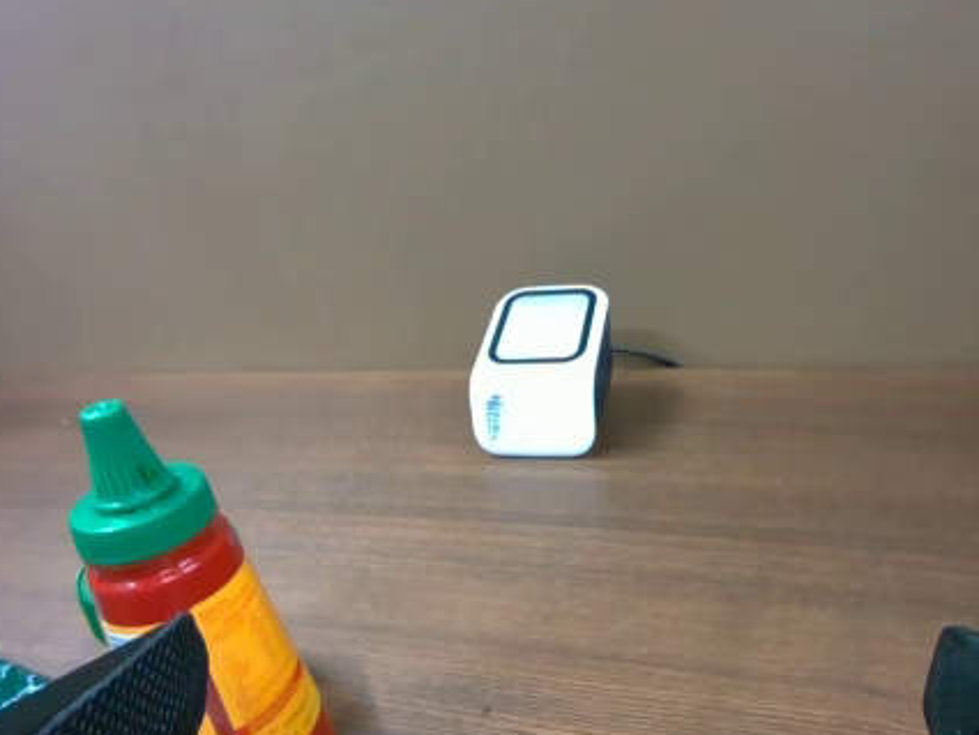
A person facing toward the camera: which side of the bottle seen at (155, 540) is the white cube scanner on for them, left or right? Left
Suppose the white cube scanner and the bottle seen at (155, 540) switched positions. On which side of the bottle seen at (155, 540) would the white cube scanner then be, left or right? Left
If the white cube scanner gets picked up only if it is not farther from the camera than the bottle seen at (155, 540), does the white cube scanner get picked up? No
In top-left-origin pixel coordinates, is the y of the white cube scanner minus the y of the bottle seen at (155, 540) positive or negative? Negative
